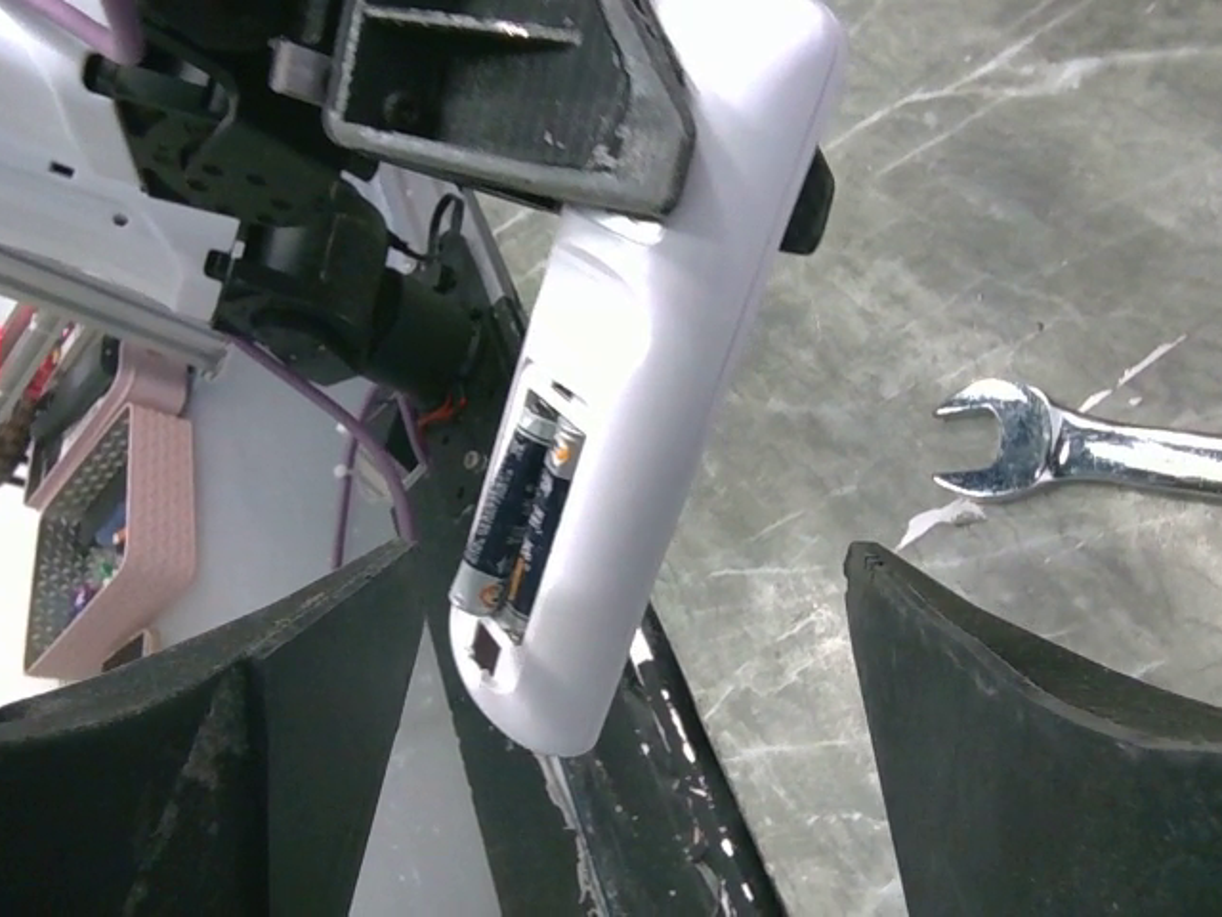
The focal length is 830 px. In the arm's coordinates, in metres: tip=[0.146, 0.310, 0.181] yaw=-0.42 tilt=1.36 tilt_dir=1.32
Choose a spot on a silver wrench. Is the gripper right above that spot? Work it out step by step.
Silver wrench: at (1060, 444)
Where the gripper would land: (630, 558)
Offset right in the picture ≈ 0.047 m
Offset up in the picture ≈ 0.072 m
Picture right, in the arm's axes = (cos(yaw), sin(yaw)) = (cos(-0.42), sin(-0.42)) = (0.913, -0.408)
Picture up, in the arm's axes = (-sin(yaw), cos(yaw)) = (0.408, 0.913)
Move = offset right × picture right + offset up × picture up = 0.047 × (0.913, -0.408) + 0.072 × (0.408, 0.913) = (0.072, 0.047) m
Goal = tip + move = (0.146, 0.310) + (0.072, 0.047) = (0.218, 0.357) m
Length of the move = √(0.072² + 0.047²) = 0.086 m
Lined up (within 0.02 m)? 0.086 ≥ 0.02, so no
